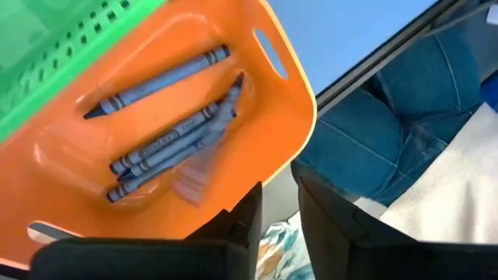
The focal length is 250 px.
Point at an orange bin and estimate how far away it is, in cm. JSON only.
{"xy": [59, 152], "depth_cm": 15.2}
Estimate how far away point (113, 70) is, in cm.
14.3
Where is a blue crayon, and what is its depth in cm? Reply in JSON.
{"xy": [113, 104], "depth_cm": 14.6}
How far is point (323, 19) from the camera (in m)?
0.178
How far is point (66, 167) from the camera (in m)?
0.157
